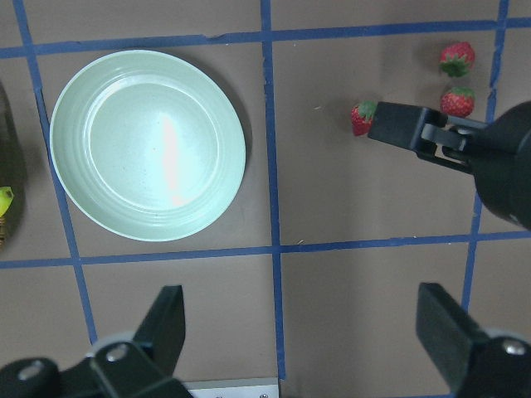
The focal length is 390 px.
gripper-frame offset to the strawberry at pixel [458, 57] ... right 16.2 cm, up 12.7 cm, forward 24.9 cm
